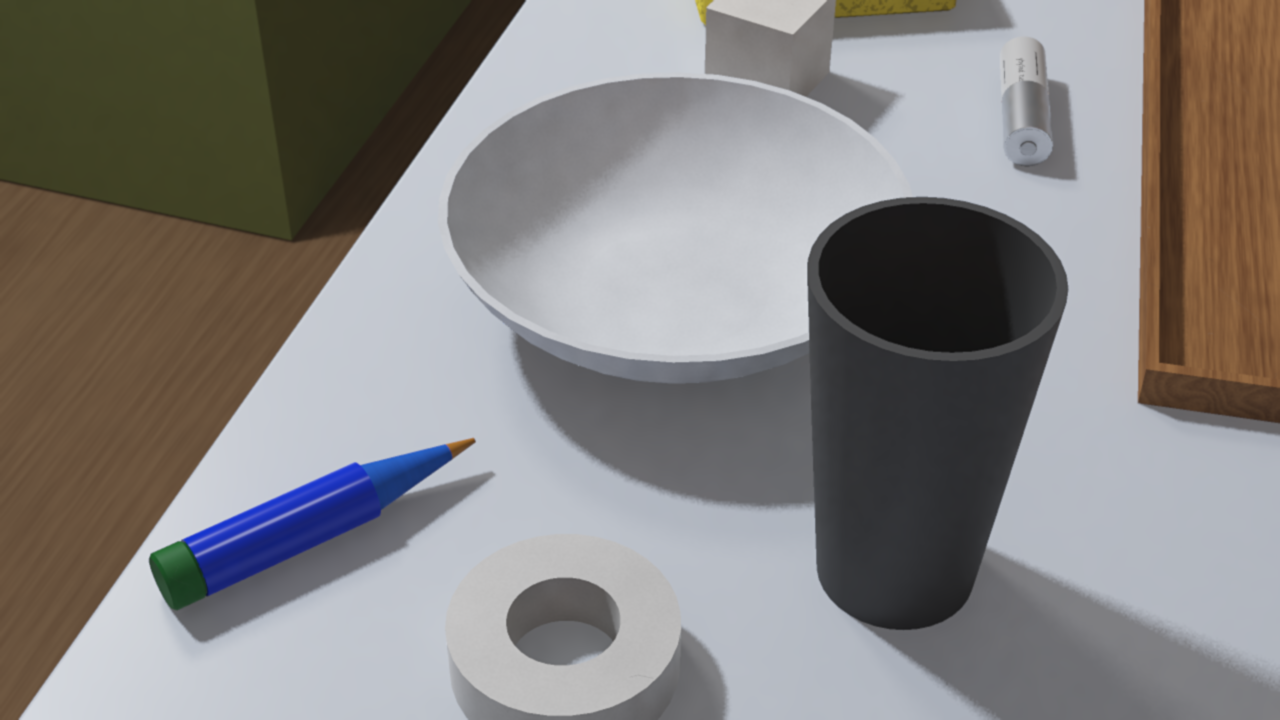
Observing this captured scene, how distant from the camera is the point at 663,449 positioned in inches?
23.31

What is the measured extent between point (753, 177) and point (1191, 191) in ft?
0.54

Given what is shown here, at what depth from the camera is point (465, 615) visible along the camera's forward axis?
20.29 inches

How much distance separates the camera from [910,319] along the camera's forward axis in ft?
1.72

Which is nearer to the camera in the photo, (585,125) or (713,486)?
(713,486)

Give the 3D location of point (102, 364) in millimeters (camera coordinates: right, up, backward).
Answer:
(-517, -4, -1775)

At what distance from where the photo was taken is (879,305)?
519 millimetres

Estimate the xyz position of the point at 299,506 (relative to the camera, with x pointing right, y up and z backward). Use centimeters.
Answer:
(-10.1, -4.3, -54.8)

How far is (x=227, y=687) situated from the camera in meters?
0.52

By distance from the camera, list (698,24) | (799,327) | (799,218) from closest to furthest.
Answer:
1. (799,327)
2. (799,218)
3. (698,24)

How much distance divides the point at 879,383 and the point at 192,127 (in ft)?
4.92

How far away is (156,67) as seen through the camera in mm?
1817

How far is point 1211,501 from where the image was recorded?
0.58 metres

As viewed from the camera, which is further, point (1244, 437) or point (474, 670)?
point (1244, 437)

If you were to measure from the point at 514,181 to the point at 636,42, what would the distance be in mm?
138

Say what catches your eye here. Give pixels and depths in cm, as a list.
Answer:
- bowl (658, 220): 67.5 cm
- cup (915, 410): 46.8 cm

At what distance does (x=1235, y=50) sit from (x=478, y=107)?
1.029 ft

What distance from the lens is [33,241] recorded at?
1.92 m
